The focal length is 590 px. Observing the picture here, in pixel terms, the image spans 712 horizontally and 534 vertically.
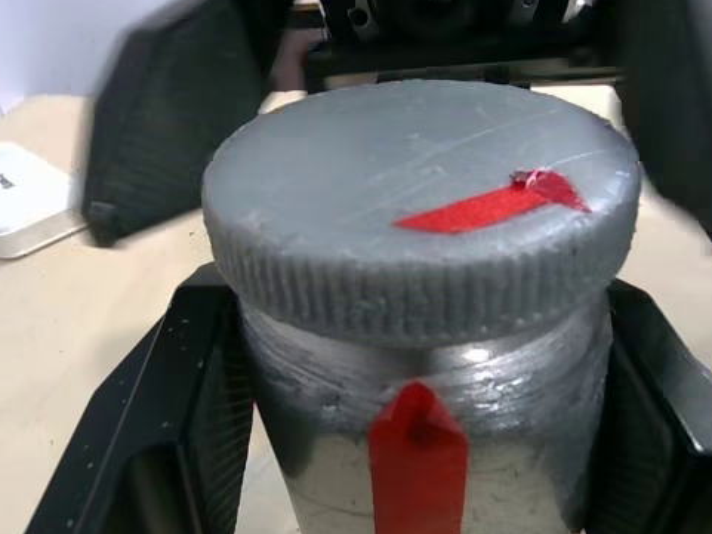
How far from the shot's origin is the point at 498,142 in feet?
0.219

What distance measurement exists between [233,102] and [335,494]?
0.071 meters

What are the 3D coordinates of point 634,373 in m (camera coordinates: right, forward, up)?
(0.031, 0.065, -0.012)

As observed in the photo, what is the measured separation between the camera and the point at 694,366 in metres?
0.066

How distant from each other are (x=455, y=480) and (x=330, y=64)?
0.311ft

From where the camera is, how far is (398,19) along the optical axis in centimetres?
12.0

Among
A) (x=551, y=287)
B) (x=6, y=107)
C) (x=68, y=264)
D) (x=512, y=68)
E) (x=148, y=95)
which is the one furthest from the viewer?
(x=6, y=107)

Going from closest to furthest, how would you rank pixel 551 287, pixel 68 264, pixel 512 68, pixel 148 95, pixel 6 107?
pixel 551 287, pixel 148 95, pixel 512 68, pixel 68 264, pixel 6 107

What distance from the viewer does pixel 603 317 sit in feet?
0.218

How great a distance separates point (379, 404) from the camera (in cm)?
6.1

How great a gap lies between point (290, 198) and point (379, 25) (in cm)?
7.7

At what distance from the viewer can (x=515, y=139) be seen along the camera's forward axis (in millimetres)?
67

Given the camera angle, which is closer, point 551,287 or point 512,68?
point 551,287

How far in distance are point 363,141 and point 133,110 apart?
0.104 ft

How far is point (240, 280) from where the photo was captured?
0.200ft

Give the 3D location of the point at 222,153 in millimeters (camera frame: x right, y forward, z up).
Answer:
(-16, 71, 14)

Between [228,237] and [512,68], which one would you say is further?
[512,68]

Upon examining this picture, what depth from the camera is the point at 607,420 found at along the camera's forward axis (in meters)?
0.071

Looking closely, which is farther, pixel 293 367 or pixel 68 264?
pixel 68 264

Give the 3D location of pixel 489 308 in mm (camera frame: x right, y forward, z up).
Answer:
(12, 54, -4)

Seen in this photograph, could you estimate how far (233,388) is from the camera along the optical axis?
75 millimetres

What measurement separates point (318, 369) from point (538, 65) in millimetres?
87
